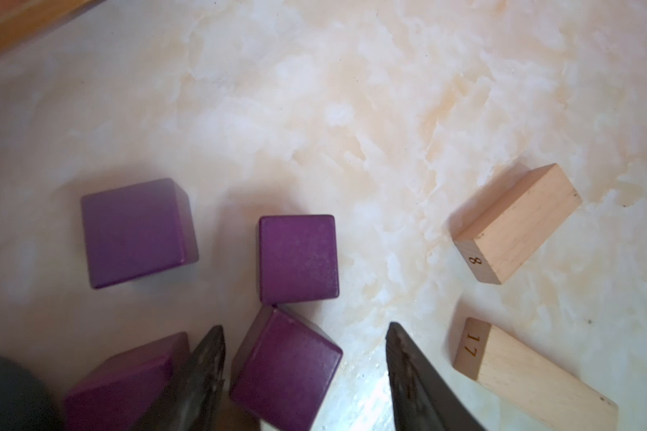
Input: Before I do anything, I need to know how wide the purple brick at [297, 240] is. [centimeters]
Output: roughly 2.9 centimeters
